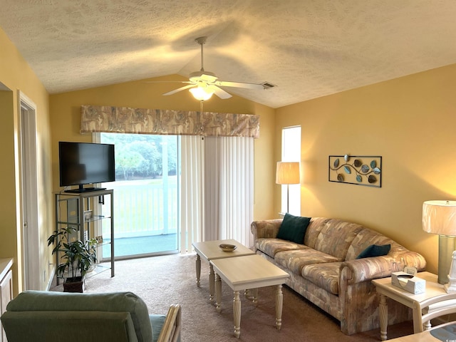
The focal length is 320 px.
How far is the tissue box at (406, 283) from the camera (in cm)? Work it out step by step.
Edge pixels: (391, 276), (425, 289)
Actual size ≈ 30.0 cm
Size in pixels = √((425 - 391)² + (289 - 276)²) = 36 px
Distance from the camera = focal length × actual size / size in pixels = 320 × 30.0 / 36 = 266.7 cm
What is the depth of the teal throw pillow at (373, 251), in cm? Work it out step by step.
Edge pixels: (359, 253), (390, 249)
Actual size ≈ 30.1 cm
Size in pixels = √((390 - 359)² + (253 - 249)²) = 31 px
Distance from the camera = focal length × actual size / size in pixels = 320 × 30.1 / 31 = 310.7 cm
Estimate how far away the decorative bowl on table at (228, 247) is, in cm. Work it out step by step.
Edge pixels: (219, 246), (236, 247)
Actual size ≈ 20.2 cm
Size in pixels = √((236 - 219)² + (247 - 246)²) = 17 px
Distance from the camera = focal length × actual size / size in pixels = 320 × 20.2 / 17 = 380.2 cm
